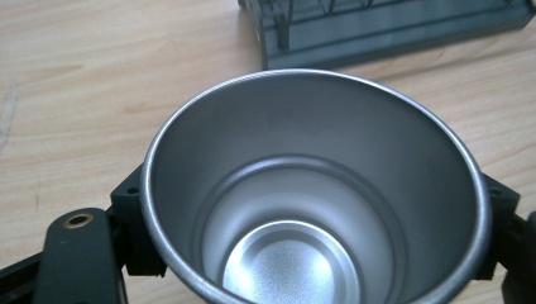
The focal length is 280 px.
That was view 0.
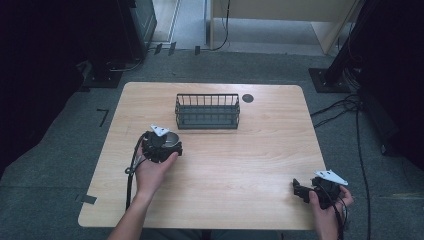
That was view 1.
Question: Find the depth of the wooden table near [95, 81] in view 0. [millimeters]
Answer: 217 mm.

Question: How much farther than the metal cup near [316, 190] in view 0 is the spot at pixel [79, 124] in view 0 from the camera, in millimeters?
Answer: 83 mm.

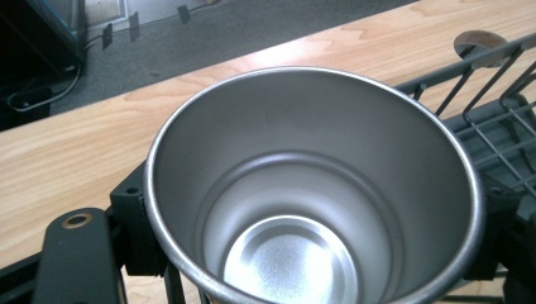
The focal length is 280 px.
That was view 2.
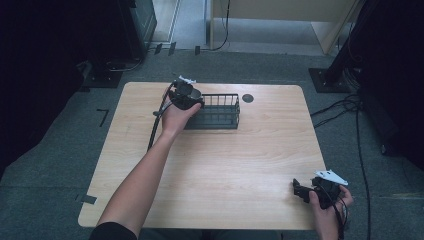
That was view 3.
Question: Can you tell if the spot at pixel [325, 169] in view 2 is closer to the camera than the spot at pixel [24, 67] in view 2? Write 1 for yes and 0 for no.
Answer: 1

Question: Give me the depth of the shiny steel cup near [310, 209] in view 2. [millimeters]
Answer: 124 mm.

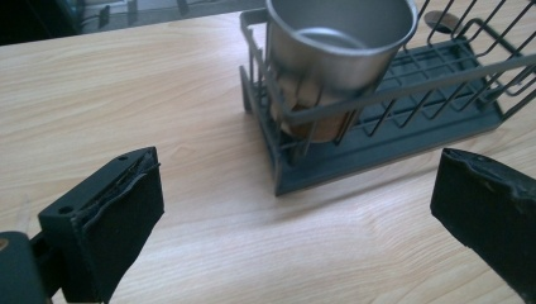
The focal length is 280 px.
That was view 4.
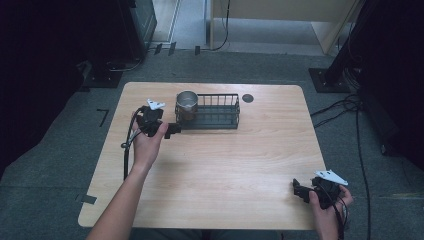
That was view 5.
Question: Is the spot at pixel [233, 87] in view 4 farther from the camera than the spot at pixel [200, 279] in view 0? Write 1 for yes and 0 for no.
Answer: 1

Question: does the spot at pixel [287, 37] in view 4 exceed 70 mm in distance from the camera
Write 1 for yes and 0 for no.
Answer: 1

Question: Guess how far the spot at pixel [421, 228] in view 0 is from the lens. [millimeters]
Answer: 83 mm.

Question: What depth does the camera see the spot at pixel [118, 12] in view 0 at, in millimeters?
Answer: 252 mm.

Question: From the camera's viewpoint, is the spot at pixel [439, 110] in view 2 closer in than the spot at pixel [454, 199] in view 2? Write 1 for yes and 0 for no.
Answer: 0

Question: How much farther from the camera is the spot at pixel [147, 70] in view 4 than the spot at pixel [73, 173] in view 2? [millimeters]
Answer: 55 mm.

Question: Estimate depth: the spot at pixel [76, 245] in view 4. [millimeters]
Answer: 56 mm.

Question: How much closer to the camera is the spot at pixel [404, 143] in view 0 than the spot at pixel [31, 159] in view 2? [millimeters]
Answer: 160 mm.

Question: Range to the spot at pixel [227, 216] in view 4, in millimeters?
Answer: 216 mm.

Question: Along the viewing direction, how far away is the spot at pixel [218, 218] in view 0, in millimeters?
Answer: 107 mm.

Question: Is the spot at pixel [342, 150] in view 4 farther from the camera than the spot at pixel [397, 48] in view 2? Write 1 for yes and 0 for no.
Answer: 0

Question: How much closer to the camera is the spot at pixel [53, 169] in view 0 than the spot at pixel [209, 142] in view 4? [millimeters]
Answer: 65 mm.

